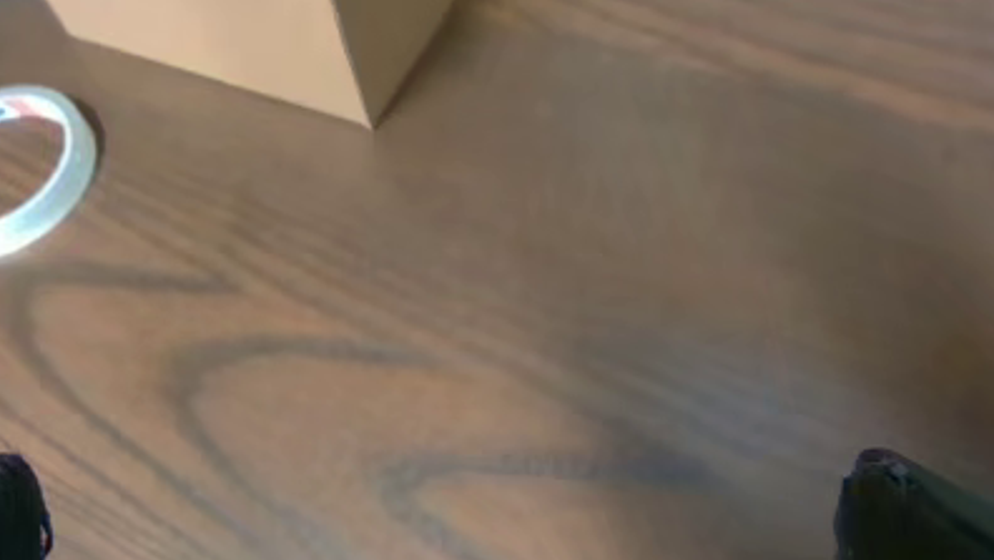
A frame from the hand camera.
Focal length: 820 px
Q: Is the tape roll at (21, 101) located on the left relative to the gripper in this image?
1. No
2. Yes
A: 2
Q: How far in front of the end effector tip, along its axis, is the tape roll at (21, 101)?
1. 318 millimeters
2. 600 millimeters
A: 1
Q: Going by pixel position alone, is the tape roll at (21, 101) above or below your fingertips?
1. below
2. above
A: 2
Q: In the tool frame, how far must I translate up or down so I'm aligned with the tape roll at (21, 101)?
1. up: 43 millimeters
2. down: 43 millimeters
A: 2
